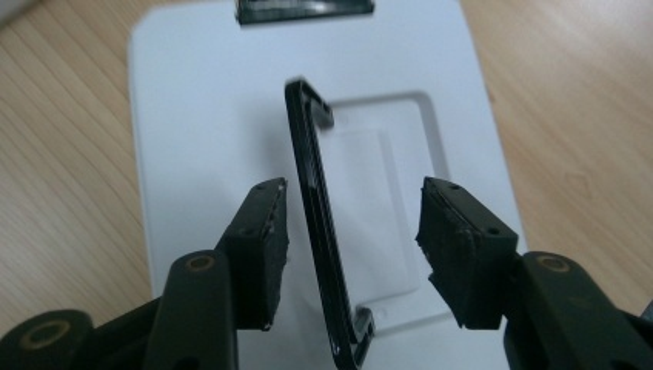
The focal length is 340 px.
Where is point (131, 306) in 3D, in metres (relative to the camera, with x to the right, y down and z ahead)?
(-0.096, 0.059, 0.164)

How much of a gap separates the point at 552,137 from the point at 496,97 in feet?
0.145

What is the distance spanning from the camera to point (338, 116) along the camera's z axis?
16.4 centimetres

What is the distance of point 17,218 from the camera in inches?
6.41

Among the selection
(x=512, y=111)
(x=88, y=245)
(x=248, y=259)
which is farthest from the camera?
(x=512, y=111)

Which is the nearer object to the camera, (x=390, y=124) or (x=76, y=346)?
(x=76, y=346)

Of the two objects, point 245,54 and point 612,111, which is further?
point 612,111

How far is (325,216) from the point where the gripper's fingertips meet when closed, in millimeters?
10

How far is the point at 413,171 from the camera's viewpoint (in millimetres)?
167

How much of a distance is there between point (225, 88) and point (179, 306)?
12.0cm

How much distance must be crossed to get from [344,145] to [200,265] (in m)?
0.105

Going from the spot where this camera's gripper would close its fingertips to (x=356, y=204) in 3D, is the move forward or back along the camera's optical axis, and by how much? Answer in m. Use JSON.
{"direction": "forward", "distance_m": 0.047}

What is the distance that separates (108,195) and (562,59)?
11.28 inches

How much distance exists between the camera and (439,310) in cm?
15.7

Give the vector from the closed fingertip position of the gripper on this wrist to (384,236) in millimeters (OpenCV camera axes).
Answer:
(19, 16, 47)

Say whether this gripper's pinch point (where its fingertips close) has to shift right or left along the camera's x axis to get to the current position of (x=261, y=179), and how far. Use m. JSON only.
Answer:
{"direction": "left", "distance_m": 0.038}

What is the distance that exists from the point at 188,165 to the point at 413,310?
0.403 ft

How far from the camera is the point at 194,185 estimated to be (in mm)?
148

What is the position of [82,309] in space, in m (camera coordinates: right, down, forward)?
(-0.118, 0.060, 0.161)

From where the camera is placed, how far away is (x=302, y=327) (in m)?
0.145

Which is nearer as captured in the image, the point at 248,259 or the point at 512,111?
the point at 248,259

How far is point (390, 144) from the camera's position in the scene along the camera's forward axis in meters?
0.167

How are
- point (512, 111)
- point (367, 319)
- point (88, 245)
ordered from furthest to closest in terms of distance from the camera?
point (512, 111)
point (88, 245)
point (367, 319)

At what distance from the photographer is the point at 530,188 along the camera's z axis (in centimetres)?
20.4

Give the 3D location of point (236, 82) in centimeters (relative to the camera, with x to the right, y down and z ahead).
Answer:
(-4.2, -4.9, 15.8)

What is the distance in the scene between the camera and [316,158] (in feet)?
0.387

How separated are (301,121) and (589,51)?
224 mm
